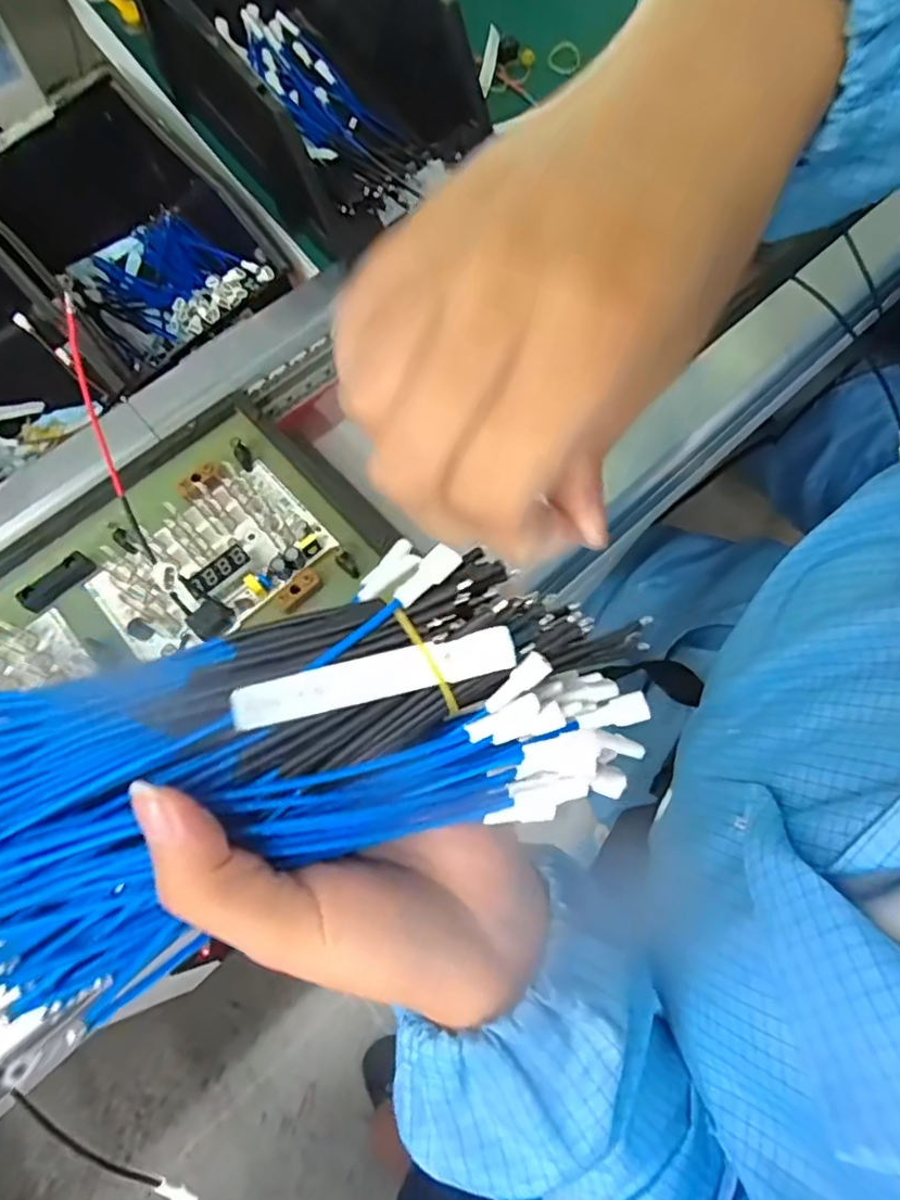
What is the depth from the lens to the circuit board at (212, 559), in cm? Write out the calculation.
Opposite edges: (112, 627), (291, 492)
Real size across the view ≈ 14.0 cm
Size in the image = √((291 − 112)² + (627 − 492)²) = 224 px
Focal length ≈ 630 px
Distance = focal length × real size ÷ size in the image = 630 × 14.0 ÷ 224 = 39.4 cm
